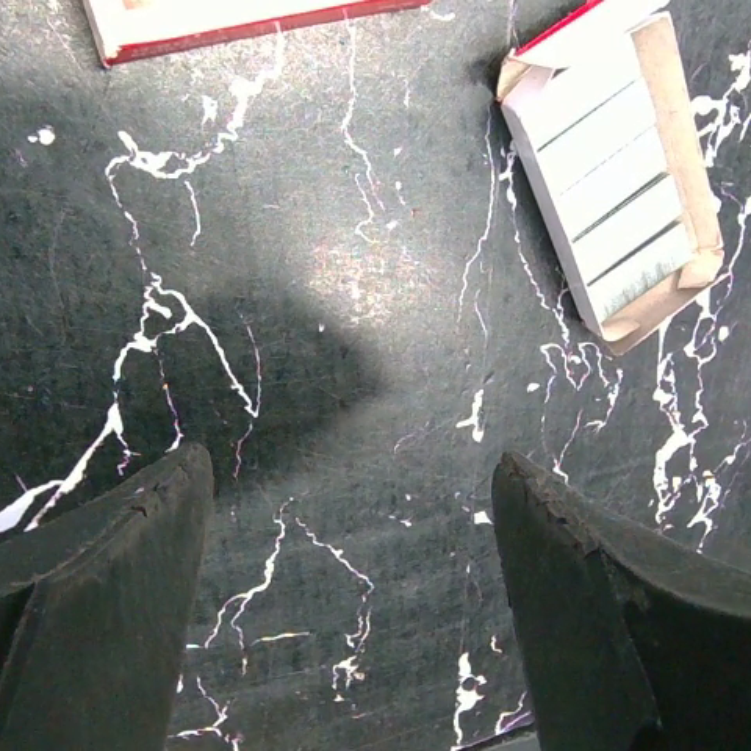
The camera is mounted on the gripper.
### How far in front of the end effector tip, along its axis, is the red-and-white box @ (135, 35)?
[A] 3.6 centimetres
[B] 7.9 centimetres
[A]

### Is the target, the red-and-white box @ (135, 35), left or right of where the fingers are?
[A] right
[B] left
[B]

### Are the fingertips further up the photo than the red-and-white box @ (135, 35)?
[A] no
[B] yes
[A]

